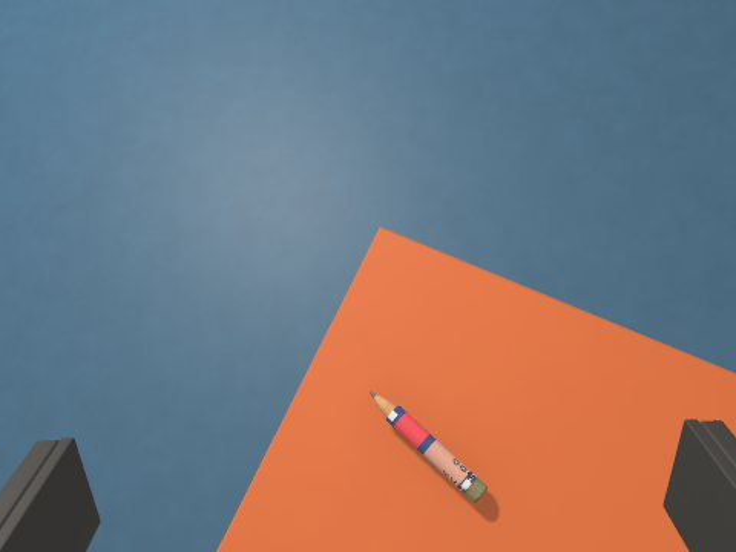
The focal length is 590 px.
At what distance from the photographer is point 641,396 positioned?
38.5 centimetres

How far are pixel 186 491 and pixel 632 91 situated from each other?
137.3 centimetres

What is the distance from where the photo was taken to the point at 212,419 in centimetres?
131.3

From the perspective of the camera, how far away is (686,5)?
146.5cm

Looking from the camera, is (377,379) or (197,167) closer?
(377,379)

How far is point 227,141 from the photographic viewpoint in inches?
59.65

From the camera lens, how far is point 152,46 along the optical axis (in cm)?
163.3

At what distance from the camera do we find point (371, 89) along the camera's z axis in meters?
1.51

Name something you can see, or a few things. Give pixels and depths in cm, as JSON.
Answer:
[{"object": "marker", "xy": [431, 450], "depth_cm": 37.9}]

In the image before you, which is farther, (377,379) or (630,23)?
(630,23)

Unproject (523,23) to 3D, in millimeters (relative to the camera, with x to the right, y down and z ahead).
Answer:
(396, -642, 1507)

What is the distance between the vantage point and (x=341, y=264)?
138.1cm

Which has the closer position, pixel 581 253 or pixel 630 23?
pixel 581 253

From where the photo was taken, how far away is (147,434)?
1321mm

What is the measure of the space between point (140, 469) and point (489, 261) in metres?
0.90

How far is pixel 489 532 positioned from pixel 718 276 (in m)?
1.13

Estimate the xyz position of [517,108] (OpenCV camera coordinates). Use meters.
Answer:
(0.363, -0.408, 1.441)

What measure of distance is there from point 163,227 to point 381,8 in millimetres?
809
